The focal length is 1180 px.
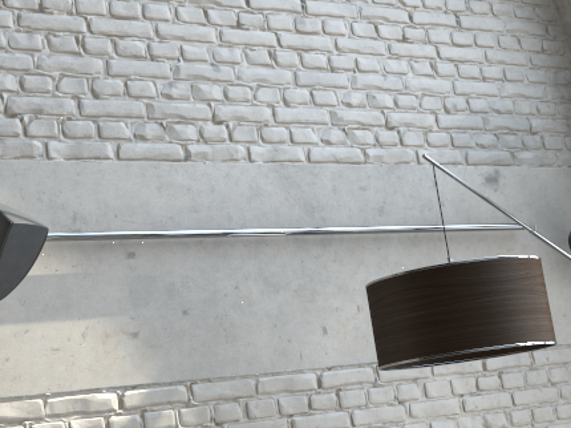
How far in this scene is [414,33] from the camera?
502cm

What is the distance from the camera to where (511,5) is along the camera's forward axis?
5414 millimetres

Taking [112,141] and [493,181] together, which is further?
[493,181]

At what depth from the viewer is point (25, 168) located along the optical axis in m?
3.86

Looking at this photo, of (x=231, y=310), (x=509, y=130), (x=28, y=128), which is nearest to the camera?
(x=28, y=128)

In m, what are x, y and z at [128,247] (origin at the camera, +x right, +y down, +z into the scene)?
(-0.54, 0.12, 4.00)

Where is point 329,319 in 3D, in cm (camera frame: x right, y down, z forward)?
(16, 39, 441)

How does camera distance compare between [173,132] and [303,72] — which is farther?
[303,72]

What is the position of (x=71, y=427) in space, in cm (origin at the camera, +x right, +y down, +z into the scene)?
(-69, 69, 373)

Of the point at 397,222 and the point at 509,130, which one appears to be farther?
the point at 509,130

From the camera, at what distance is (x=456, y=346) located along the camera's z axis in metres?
3.52

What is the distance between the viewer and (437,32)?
5.10m

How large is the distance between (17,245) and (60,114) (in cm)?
68

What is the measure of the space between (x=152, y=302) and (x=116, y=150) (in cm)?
55

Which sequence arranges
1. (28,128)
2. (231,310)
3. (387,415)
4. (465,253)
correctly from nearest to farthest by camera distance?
(28,128), (231,310), (387,415), (465,253)

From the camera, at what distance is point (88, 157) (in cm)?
400

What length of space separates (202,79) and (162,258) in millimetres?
724

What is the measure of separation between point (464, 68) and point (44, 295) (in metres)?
2.24

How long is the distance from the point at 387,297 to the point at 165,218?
2.95 feet

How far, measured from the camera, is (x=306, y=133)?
456 centimetres

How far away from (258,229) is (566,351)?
160 centimetres

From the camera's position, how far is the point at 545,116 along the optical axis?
17.6ft

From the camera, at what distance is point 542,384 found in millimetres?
4949
